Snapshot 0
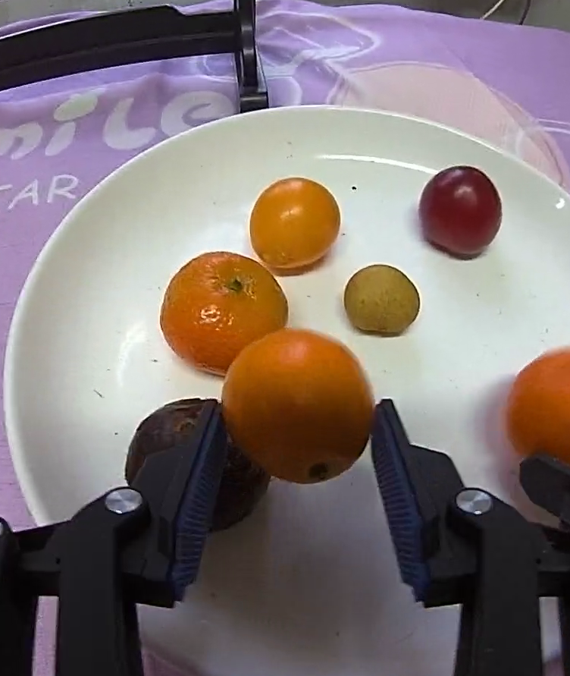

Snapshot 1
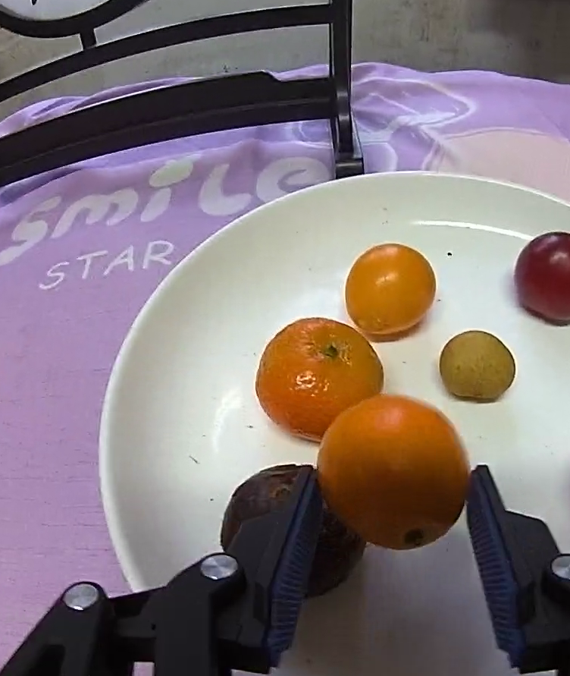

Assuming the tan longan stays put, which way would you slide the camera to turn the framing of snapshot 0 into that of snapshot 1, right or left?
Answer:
Left.
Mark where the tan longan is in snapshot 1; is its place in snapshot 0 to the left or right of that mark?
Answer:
Left.
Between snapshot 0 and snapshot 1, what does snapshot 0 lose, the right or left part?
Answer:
Left.
